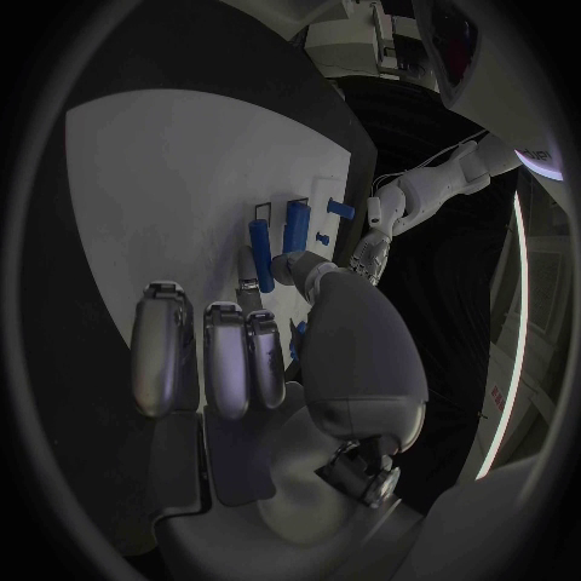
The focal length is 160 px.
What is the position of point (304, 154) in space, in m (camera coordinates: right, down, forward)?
(0.022, -0.129, 0.168)

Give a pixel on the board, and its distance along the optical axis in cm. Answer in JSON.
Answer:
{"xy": [168, 182], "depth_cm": 7.5}

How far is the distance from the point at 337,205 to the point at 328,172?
45 millimetres

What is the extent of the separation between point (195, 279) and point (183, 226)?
1.34 inches

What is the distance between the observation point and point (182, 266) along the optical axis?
0.332 ft

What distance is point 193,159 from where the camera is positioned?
0.266ft

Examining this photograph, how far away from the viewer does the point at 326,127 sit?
18.6 cm

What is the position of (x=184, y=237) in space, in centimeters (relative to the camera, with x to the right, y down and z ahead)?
(-6.9, -2.8, 9.6)

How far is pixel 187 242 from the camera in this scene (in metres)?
0.099

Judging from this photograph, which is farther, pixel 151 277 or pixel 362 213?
pixel 362 213

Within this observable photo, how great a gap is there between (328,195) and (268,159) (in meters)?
0.144

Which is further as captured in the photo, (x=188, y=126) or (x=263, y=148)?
(x=263, y=148)

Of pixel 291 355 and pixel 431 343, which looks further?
pixel 431 343

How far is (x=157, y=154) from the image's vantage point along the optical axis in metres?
0.063

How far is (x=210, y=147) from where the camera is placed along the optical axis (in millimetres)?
87

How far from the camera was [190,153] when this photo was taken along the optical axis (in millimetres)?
78

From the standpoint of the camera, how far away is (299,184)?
0.179m

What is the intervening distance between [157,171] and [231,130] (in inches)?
2.29
